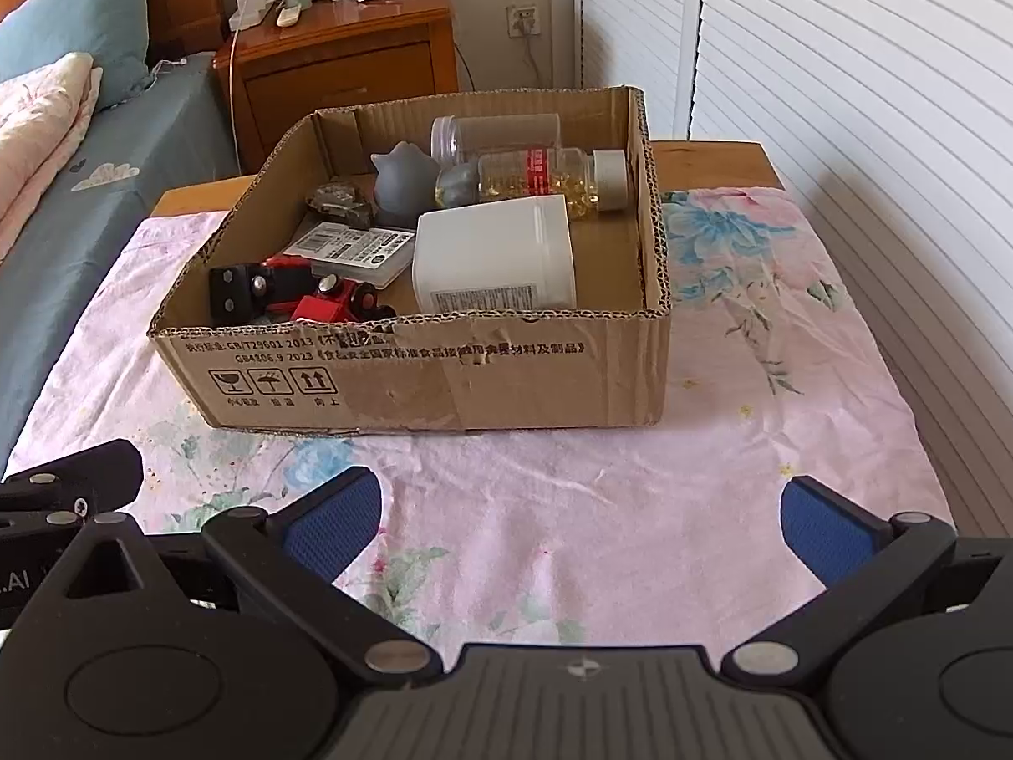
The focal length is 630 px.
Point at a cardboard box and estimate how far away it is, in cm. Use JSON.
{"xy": [593, 364], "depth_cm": 26.5}
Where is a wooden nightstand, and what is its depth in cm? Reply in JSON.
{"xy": [346, 51], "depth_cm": 102.1}
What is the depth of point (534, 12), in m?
1.439
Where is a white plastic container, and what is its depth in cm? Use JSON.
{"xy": [504, 255], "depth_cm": 31.2}
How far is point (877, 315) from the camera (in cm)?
52.8
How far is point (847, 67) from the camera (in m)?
0.481
